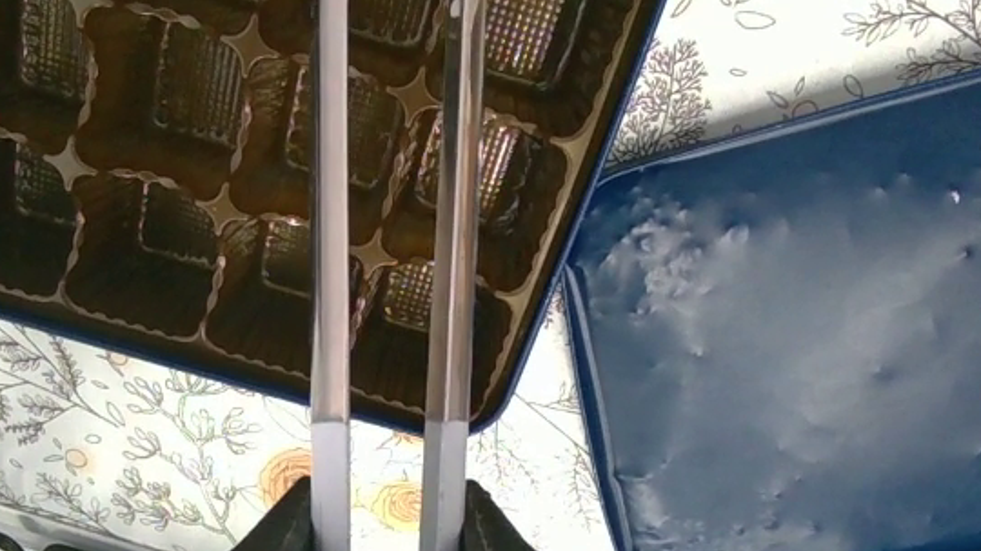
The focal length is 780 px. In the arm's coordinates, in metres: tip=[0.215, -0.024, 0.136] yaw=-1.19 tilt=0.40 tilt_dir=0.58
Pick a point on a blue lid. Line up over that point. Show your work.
Blue lid: at (865, 284)
Going straight down, the gripper lands at: (424, 287)
Gap right in the image ~ 0.142 m
Gap up in the image ~ 0.002 m
Image right, in the arm's axes = (cos(yaw), sin(yaw)) = (cos(-1.19), sin(-1.19)) = (0.372, -0.928)
Image up, in the arm's axes = (-sin(yaw), cos(yaw)) = (0.928, 0.372)
Move = gap right * image right + gap up * image up = 0.142 * (0.372, -0.928) + 0.002 * (0.928, 0.372) = (0.055, -0.131) m
Target = tip + move = (0.215, -0.024) + (0.055, -0.131) = (0.270, -0.155) m
Distance to move = sqrt(0.055**2 + (-0.131)**2) = 0.142 m
Lined up before the move (within 0.02 m)? 0.142 >= 0.02, so no
